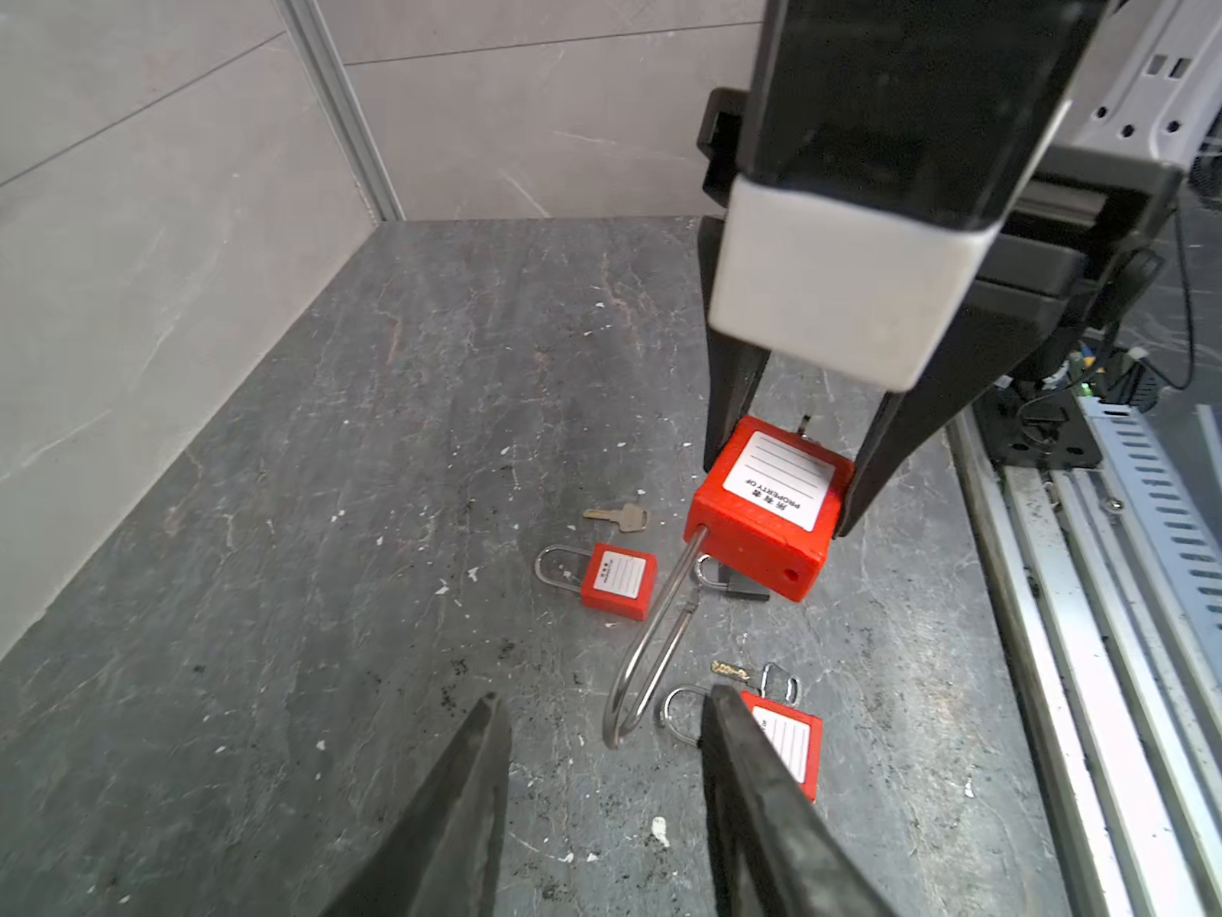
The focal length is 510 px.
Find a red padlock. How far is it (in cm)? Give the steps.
Position in the image: (767, 501)
Endpoints: (737, 570), (807, 440)
Apparent span = √((807 - 737)² + (570 - 440)²) = 148 px
True span ≈ 4.6 cm
Distance from the camera = focal length · true span / apparent span = 510 · 4.6 / 148 = 15.9 cm
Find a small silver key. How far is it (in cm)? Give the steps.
Position in the image: (629, 517)
Endpoints: (584, 517), (648, 517)
Apparent span = 648 - 584 = 64 px
True span ≈ 5.0 cm
Distance from the camera = focal length · true span / apparent span = 510 · 5.0 / 64 = 39.8 cm
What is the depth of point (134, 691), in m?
0.364
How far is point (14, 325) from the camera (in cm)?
40.8
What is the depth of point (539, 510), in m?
0.417
